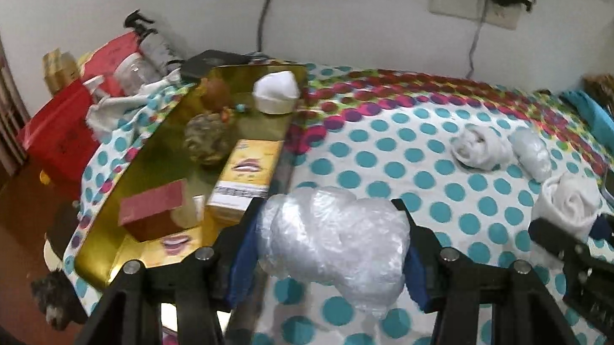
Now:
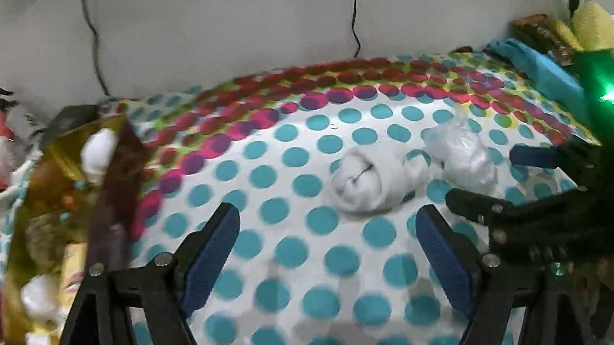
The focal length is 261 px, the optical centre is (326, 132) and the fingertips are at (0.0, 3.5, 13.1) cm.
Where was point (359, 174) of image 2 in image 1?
[474, 141]
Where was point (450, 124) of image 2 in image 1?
[528, 131]
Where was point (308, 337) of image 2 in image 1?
[430, 229]
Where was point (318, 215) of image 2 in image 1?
[442, 163]
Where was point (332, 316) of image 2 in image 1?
[445, 221]
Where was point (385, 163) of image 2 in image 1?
[490, 138]
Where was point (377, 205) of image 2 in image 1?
[482, 162]
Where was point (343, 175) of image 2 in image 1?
[464, 139]
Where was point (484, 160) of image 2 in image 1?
[546, 156]
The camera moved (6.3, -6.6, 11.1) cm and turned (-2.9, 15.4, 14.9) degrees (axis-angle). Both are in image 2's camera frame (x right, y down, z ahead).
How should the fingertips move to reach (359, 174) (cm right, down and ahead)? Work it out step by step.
Match in image 1: (474, 141)
Lens distortion: too large to triangulate
Depth ≈ 17.4 cm
Right of the camera = (x − centre x) × depth ÷ focal length = (359 − 326) × 17.4 ÷ 261 = 2.2 cm
Down from the camera = (y − centre y) × depth ÷ focal length = (174 − 132) × 17.4 ÷ 261 = 2.8 cm
From the fingertips = (right, down, depth) − fingertips = (2.2, 2.8, 17.4) − (0.0, 3.5, 13.1) = (2.2, -0.7, 4.3) cm
Between the fingers? no
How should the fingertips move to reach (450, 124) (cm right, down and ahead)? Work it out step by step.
Match in image 1: (528, 131)
Lens distortion: too large to triangulate
Depth ≈ 20.8 cm
Right of the camera ≈ 10.8 cm
Down from the camera ≈ -0.7 cm
From the fingertips = (right, down, depth) − fingertips = (10.8, -0.7, 20.8) − (0.0, 3.5, 13.1) = (10.8, -4.2, 7.7) cm
Between the fingers? no
